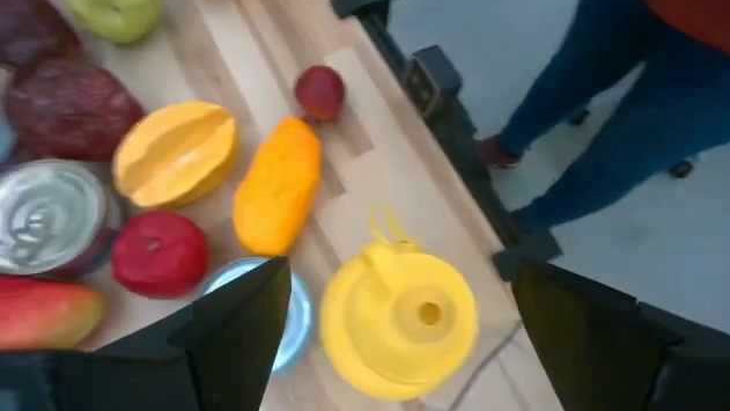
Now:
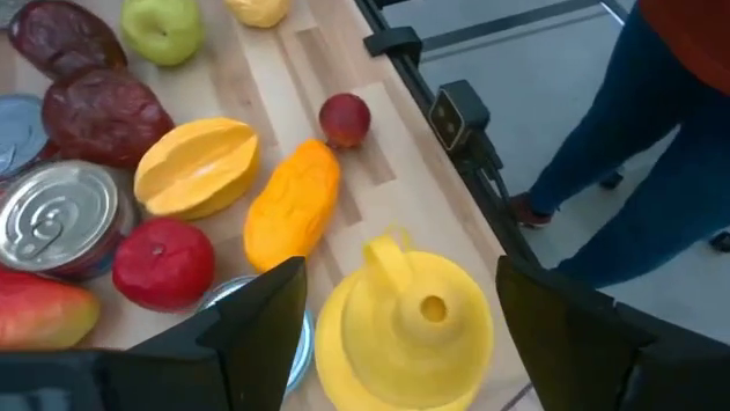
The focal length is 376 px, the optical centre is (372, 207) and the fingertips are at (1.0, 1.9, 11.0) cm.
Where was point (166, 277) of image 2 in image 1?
[166, 269]
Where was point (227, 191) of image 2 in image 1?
[211, 177]
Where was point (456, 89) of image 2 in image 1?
[429, 56]
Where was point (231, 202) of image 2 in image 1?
[217, 185]
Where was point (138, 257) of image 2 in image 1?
[135, 253]
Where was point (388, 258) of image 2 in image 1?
[382, 262]
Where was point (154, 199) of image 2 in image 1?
[138, 192]
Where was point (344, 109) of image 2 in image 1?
[319, 84]
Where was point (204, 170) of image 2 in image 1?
[184, 159]
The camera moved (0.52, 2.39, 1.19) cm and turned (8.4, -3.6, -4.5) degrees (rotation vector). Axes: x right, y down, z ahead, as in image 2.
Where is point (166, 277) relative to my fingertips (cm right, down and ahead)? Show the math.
Match in image 1: (166, 269)
Lens distortion: small
With the camera's turn undone = (166, 269) rotated by (-8.4, 3.6, 4.5) degrees = (183, 309)
Disparity in y = 309 − 277 = 32 px
Pixels from centre = 309 − 207 = 102 px
Depth = (focal length × move down − pixels from centre × move ahead) / disparity = (376 × 2.39 − 102 × 1.19) / 32 = (898.64 − 121.38) / 32 = 777.26 / 32 = 24.3 cm
Right of the camera ≈ -13.5 cm
Down from the camera ≈ 4.6 cm
Offset = (right, down, depth) − fingertips = (-13.5, 4.6, 24.3) − (1.0, 1.9, 11.0) = (-14.5, 2.7, 13.3) cm
If I closed now, would that point be between the fingertips? no
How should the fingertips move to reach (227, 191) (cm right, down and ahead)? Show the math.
Match in image 1: (211, 177)
Lens distortion: small
With the camera's turn undone = (211, 177) rotated by (-8.4, 3.6, 4.5) degrees = (239, 221)
Disparity in y = 221 − 191 = 30 px
Pixels from centre = 221 − 207 = 14 px
Depth = (focal length × move down − pixels from centre × move ahead) / disparity = (376 × 2.39 − 14 × 1.19) / 30 = (898.64 − 16.66) / 30 = 881.98 / 30 = 29.4 cm
Right of the camera = (x − centre x) × depth / focal length = (227 − 372) × 29.4 / 376 = -11.3 cm
Down from the camera = (y − centre y) × depth / focal length = (191 − 207) × 29.4 / 376 = -1.3 cm
Offset = (right, down, depth) − fingertips = (-11.3, -1.3, 29.4) − (1.0, 1.9, 11.0) = (-12.3, -3.2, 18.4) cm
If I closed now, would that point be between the fingertips? no
